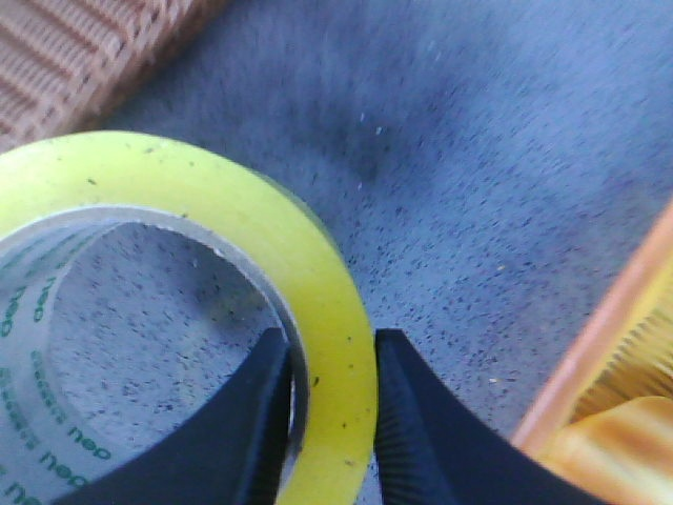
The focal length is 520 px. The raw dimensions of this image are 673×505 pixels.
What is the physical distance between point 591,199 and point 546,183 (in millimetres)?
25

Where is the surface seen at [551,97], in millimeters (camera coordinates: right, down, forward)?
(122, -80, 292)

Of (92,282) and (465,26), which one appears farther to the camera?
(465,26)

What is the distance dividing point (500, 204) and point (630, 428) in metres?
0.12

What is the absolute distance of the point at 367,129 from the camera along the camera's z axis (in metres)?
0.28

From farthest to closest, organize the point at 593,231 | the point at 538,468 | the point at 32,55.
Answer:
the point at 593,231 > the point at 32,55 > the point at 538,468

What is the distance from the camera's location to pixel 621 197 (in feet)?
0.93

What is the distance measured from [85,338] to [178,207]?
0.19 meters

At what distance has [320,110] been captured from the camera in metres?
0.29

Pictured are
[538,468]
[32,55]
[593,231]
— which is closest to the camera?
[538,468]

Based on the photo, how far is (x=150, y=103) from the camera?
0.932 feet

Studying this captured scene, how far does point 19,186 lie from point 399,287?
0.648 ft

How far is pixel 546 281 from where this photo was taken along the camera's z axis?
0.27 metres

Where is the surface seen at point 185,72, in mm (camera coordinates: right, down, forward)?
(-81, -93, 287)

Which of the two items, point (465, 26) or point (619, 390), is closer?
point (619, 390)

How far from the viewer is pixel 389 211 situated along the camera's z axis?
0.28 m

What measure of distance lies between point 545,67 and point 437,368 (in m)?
0.18

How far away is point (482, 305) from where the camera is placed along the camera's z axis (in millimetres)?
270

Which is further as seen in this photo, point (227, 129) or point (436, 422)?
point (227, 129)

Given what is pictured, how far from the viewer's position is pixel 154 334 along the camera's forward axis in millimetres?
266

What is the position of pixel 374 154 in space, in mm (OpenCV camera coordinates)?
(23, -47, 283)

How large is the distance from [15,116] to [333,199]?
159 millimetres

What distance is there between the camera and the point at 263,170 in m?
0.28
